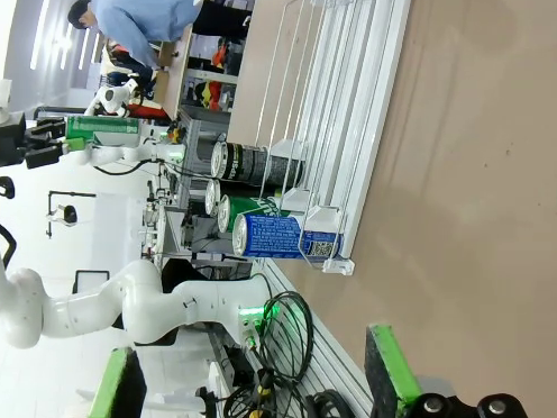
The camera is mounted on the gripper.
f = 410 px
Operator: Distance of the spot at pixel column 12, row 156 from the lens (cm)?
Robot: Approximately 59.4cm.
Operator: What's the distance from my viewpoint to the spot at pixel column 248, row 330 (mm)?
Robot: The spot at pixel column 248, row 330 sits about 1069mm away.
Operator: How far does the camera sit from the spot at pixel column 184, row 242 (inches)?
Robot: 146.5in or so.
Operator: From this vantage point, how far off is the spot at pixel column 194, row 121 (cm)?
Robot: Roughly 256.4cm from the viewpoint.
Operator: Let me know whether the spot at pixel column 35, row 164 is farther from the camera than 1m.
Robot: No
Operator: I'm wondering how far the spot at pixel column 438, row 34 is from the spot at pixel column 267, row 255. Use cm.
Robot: Roughly 32.3cm.
